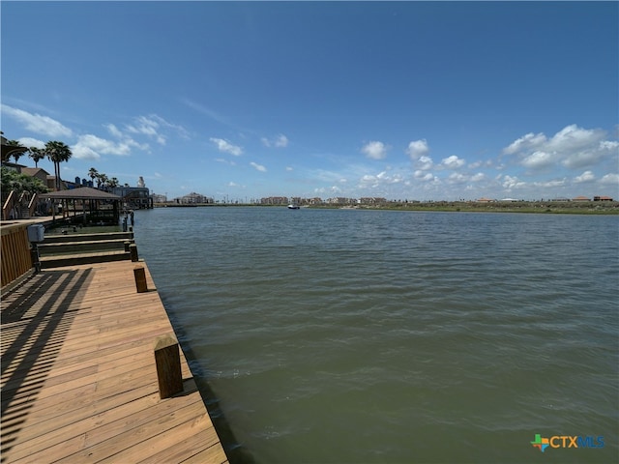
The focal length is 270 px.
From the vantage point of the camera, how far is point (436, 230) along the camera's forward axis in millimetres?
36656

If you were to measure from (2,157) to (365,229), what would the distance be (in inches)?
1351

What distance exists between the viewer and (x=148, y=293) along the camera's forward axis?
733 centimetres

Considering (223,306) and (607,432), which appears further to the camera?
(223,306)

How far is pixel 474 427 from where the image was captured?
419 centimetres

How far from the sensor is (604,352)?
6254 millimetres

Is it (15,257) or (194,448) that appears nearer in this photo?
(194,448)

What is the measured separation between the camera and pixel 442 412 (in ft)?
14.7

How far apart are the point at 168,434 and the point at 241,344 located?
3547 mm

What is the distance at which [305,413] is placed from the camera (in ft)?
14.5

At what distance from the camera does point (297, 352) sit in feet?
19.9

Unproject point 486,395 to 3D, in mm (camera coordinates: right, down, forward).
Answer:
(3177, 2951, 4836)

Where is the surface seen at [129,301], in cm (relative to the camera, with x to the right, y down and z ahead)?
(-453, 174, 675)

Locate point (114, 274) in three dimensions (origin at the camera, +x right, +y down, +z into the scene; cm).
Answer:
(-666, 144, 919)

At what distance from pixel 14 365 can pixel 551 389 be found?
8.99 meters

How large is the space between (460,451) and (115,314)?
6870mm

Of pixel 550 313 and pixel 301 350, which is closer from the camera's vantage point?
pixel 301 350

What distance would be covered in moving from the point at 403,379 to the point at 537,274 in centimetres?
1243

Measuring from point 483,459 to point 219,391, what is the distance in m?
4.19

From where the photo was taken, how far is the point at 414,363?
224 inches

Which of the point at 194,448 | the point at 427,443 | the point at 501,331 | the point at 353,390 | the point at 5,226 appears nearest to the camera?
the point at 194,448

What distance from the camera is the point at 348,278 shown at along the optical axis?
11.9m

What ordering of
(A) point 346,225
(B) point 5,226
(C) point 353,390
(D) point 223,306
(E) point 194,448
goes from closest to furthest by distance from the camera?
1. (E) point 194,448
2. (C) point 353,390
3. (B) point 5,226
4. (D) point 223,306
5. (A) point 346,225
